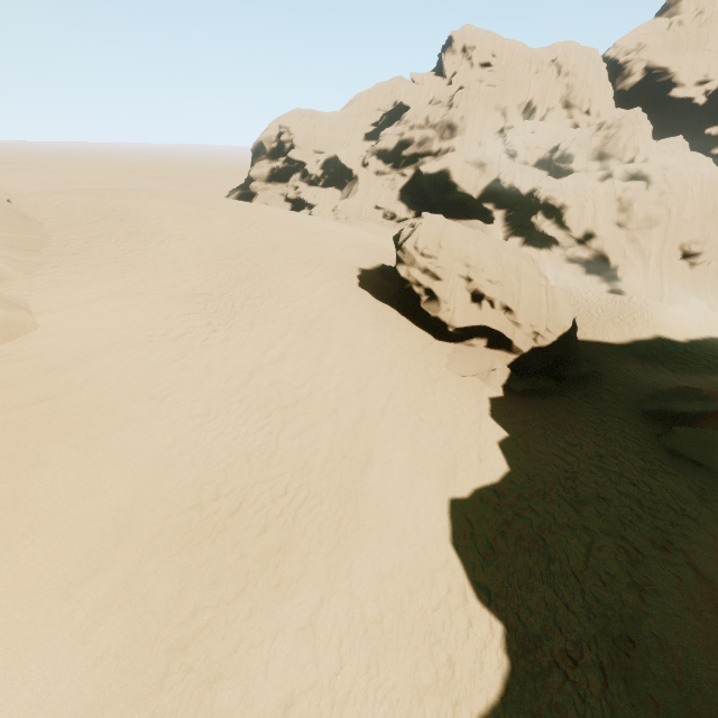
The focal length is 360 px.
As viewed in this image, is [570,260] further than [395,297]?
Yes

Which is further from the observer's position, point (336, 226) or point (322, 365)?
point (336, 226)

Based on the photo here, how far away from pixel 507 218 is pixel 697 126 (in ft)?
167

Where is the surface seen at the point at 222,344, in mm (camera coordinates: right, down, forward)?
(-4346, -447, 11445)

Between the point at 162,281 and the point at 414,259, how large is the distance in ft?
35.5

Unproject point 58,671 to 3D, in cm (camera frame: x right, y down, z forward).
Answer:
(-423, 441, 506)

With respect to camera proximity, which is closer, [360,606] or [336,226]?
[360,606]

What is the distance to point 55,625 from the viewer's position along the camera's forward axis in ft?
17.5

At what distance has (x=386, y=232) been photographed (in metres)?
41.8

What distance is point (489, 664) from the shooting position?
21.7ft

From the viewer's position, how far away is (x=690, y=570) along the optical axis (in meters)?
8.52

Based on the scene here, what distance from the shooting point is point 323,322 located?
14352mm

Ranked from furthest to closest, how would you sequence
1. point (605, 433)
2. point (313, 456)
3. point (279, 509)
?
point (605, 433), point (313, 456), point (279, 509)

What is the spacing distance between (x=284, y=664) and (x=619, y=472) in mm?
11325

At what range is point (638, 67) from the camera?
59.3 m

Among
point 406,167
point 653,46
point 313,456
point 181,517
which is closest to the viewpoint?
point 181,517

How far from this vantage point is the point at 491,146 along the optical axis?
45.1 meters

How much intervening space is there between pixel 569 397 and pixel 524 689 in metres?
12.0

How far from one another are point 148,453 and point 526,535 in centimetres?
927

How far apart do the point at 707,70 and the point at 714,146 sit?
11.7 metres

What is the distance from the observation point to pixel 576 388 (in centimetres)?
1650

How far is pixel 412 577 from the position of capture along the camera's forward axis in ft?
24.7

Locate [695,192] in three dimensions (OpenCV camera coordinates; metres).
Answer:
(26.37, -13.07, 28.17)
